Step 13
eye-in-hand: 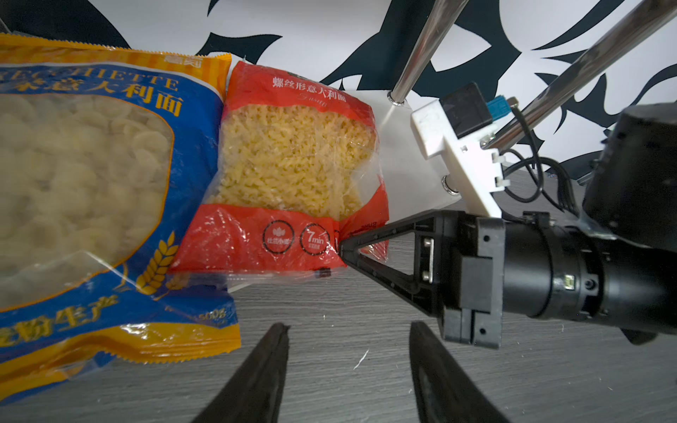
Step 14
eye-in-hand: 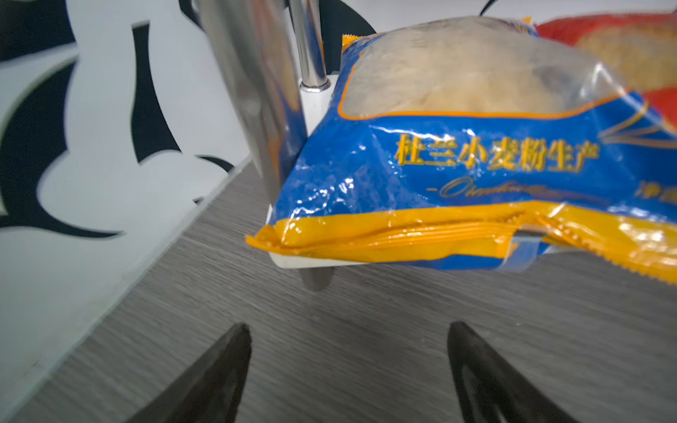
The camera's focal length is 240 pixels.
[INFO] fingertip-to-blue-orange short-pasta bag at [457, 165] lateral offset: 4.2 cm right
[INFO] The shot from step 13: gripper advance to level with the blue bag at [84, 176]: 6.5 cm
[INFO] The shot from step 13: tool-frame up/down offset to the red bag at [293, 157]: 3.1 cm up
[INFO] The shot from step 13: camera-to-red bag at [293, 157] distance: 19.7 cm
